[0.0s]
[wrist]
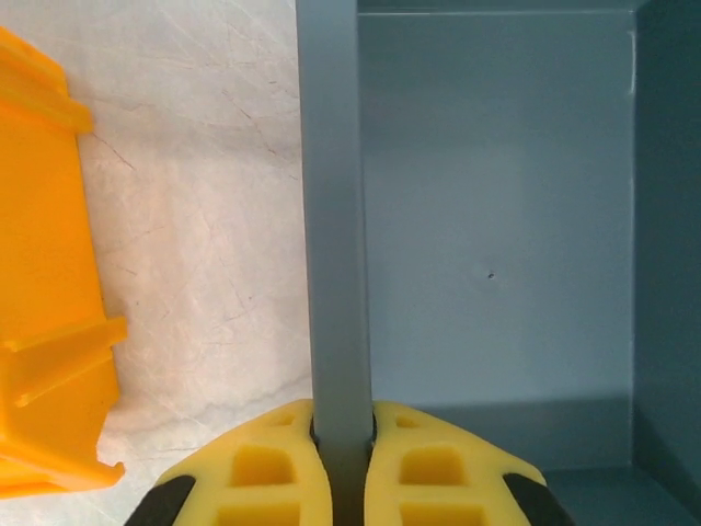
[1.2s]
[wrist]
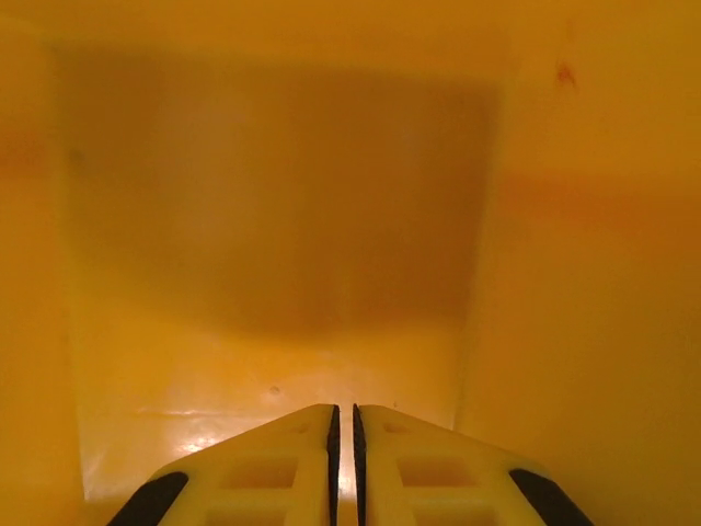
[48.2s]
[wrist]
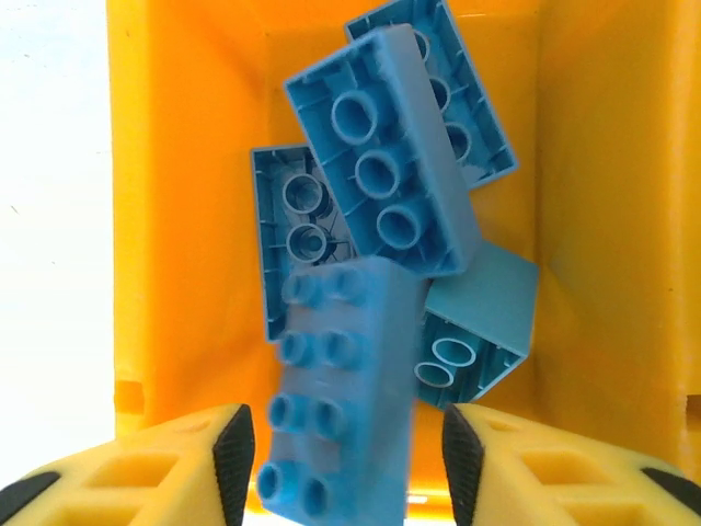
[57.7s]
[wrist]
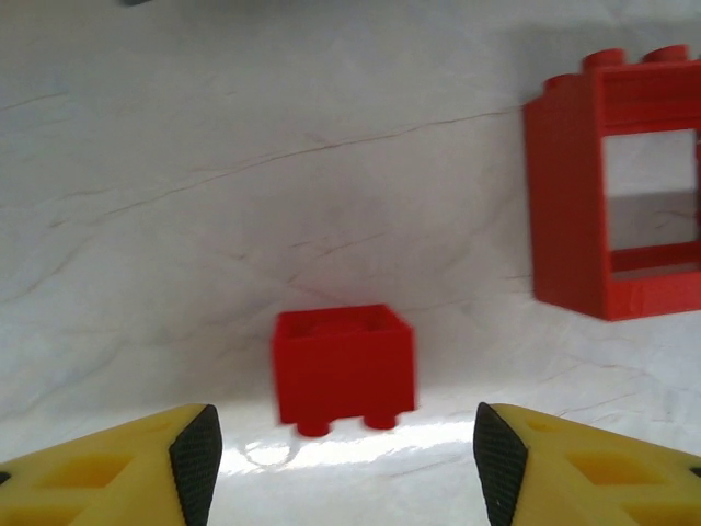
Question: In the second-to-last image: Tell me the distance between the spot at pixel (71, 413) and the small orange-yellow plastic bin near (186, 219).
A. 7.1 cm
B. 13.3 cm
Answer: B

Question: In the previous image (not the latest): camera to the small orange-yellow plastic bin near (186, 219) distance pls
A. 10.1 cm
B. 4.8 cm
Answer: A

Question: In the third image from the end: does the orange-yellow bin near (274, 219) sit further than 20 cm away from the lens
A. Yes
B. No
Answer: B

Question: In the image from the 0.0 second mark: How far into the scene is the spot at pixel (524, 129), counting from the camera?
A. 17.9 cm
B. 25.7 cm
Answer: A

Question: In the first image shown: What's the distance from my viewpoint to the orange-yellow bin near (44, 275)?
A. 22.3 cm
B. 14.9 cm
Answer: B

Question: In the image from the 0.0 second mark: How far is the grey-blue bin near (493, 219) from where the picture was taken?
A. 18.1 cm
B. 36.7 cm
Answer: A

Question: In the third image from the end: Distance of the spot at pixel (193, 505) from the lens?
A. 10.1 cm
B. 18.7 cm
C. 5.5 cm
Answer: C

